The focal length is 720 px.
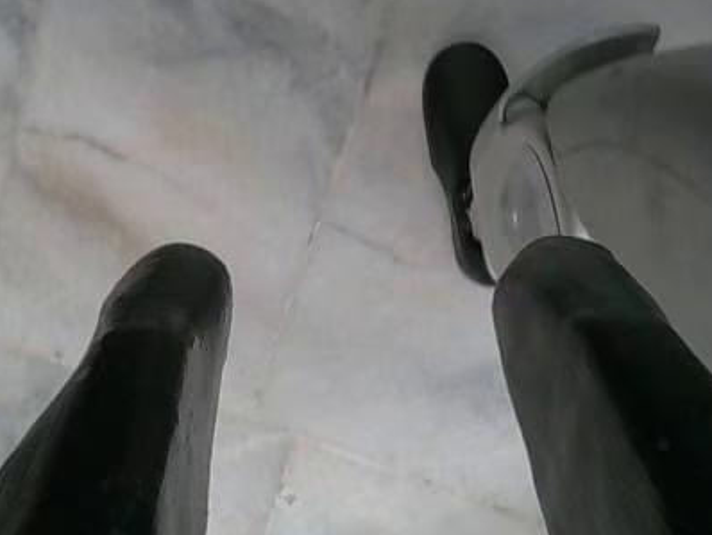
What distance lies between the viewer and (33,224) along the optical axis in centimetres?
61.6

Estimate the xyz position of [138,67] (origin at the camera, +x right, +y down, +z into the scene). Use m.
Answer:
(-0.180, -0.166, 0.584)

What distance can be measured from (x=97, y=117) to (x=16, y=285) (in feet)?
0.56

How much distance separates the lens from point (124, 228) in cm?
61.4

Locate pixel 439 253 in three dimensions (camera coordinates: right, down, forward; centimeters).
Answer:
(7.0, -1.2, 60.9)

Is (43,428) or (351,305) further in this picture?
(351,305)

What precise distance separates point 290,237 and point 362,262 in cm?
6.4

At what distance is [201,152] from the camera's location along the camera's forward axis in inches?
23.54

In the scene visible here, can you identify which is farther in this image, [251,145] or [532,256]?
[251,145]

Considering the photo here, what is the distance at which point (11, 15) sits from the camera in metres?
0.58

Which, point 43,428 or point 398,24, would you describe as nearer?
point 43,428

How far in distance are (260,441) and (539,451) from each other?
585mm

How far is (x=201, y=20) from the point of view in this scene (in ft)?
1.88

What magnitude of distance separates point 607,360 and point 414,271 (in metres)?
0.54

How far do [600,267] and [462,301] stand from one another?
530 millimetres

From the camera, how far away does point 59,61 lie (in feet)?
1.92

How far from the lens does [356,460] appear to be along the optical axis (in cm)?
65.0

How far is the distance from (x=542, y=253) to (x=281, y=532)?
0.63m

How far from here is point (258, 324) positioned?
0.63m

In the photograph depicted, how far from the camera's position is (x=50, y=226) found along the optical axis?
0.62 m

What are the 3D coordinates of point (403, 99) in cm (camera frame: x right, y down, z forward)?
(3.9, -13.5, 58.3)
